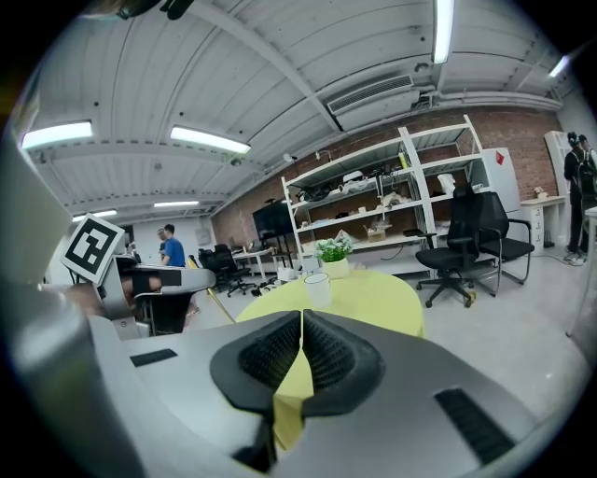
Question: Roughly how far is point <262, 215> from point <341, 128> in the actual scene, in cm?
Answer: 264.3cm

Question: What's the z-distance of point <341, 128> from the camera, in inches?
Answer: 95.6in

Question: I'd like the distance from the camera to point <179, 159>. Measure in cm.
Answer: 217.7cm

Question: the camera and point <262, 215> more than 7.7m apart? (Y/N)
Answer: N

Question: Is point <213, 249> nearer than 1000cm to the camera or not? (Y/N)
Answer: Y

